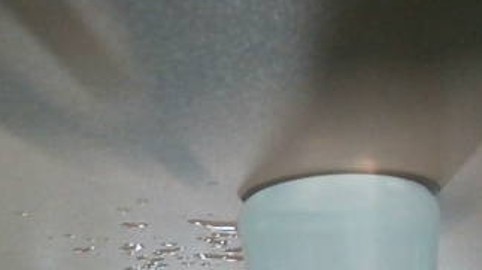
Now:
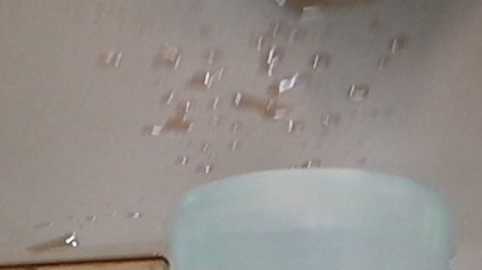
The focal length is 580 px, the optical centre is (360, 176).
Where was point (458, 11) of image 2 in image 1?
hidden
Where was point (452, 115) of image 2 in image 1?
hidden
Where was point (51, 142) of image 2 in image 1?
out of view
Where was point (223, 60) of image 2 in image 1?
[180, 244]
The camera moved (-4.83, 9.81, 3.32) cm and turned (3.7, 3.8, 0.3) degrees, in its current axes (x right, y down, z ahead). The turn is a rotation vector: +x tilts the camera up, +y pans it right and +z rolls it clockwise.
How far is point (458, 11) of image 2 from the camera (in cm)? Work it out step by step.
Same point in image 1: hidden, so can't triangulate
Estimated depth ~ 21.7 cm
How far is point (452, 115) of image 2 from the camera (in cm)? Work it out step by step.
Same point in image 1: hidden, so can't triangulate
Estimated depth ~ 30.5 cm
